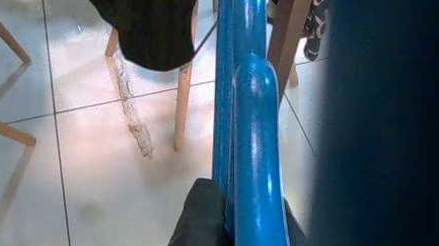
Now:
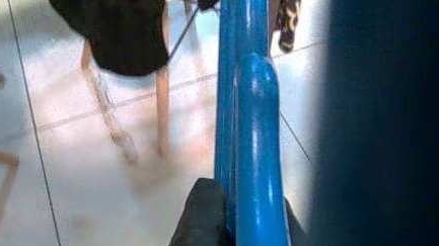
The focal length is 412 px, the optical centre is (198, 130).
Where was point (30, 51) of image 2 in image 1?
[58, 35]
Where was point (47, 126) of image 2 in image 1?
[66, 110]
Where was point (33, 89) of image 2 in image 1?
[57, 73]
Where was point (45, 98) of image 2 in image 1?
[67, 83]
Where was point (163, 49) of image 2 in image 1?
[190, 45]
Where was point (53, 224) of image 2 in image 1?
[63, 206]
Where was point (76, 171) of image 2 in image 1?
[91, 157]
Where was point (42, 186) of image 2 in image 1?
[56, 169]
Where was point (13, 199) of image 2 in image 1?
[27, 179]
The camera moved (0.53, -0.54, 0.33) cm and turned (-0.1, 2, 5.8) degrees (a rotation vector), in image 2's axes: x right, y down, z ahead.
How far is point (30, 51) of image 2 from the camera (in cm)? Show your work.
Same point in image 1: (58, 35)
Lens distortion: small
With the camera's turn undone = (58, 35) rotated by (0.1, -2, -5.8) degrees = (33, 49)
Disparity in x = 33 − 30 = 3 px, too small to triangulate
Estimated depth ≈ 116.4 cm
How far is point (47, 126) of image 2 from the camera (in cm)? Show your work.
Same point in image 1: (66, 110)
Lens distortion: small
With the camera's turn undone = (66, 110) rotated by (0.1, -2, -5.8) degrees = (49, 123)
Disparity in y = 123 − 126 = -3 px, too small to triangulate
Estimated depth ≈ 101.9 cm
